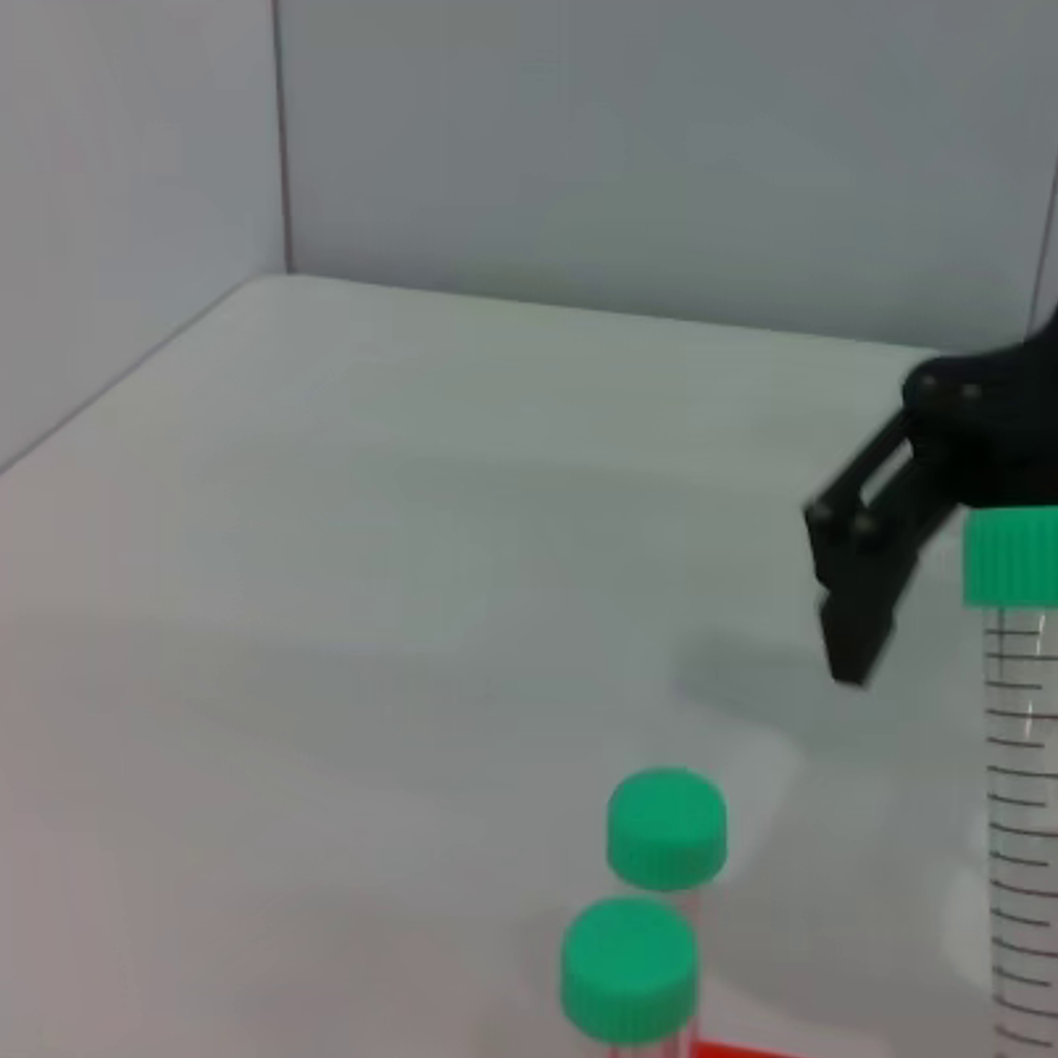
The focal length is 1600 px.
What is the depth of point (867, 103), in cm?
73.1
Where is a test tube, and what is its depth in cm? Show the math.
Pixel: (630, 948)
Endpoints: (561, 998), (696, 998)
Apparent size = 696 − 561 = 135 px
Physical size ≈ 1.9 cm
Distance from the camera = focal length × physical size ÷ apparent size = 1600 × 1.9 ÷ 135 = 22.5 cm
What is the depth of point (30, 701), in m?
0.468
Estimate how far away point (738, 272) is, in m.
0.775
